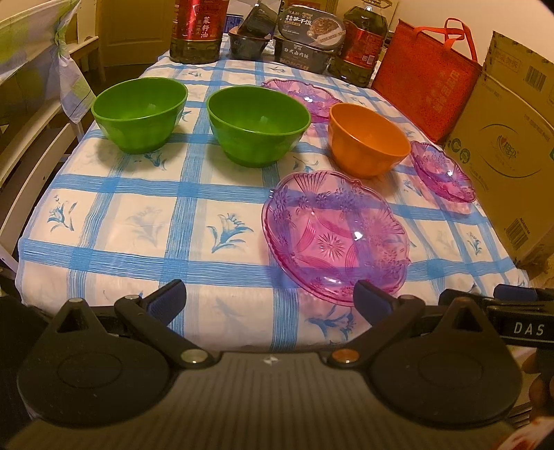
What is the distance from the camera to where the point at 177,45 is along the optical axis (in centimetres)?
58.3

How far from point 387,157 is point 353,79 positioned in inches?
21.98

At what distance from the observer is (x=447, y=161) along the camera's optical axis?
1.605 ft

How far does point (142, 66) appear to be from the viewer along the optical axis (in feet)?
5.394

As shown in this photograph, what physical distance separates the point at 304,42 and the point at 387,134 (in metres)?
0.471

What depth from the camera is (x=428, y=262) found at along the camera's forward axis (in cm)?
31.1

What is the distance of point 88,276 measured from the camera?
0.716ft

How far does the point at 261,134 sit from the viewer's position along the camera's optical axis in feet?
0.961

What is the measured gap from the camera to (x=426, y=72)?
0.557 meters

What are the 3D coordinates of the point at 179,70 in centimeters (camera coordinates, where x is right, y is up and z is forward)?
(-24.0, 39.6, 57.3)

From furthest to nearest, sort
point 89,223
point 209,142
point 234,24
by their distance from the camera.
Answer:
point 234,24 → point 209,142 → point 89,223

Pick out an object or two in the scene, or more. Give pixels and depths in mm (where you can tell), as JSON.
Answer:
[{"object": "chair", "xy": [38, 121]}, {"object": "orange bowl", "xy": [369, 138]}, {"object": "blue-checked cloth", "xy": [139, 222], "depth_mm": 276}, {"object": "red bag", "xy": [426, 90], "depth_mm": 580}, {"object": "cardboard box", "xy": [512, 156]}]

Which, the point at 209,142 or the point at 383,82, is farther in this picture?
the point at 383,82

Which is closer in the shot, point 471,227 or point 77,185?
point 77,185

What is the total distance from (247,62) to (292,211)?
1.942 ft

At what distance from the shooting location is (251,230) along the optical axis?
11.93 inches

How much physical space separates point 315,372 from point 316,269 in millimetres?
238

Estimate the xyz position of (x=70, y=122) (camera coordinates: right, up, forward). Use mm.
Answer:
(-751, 365, 703)
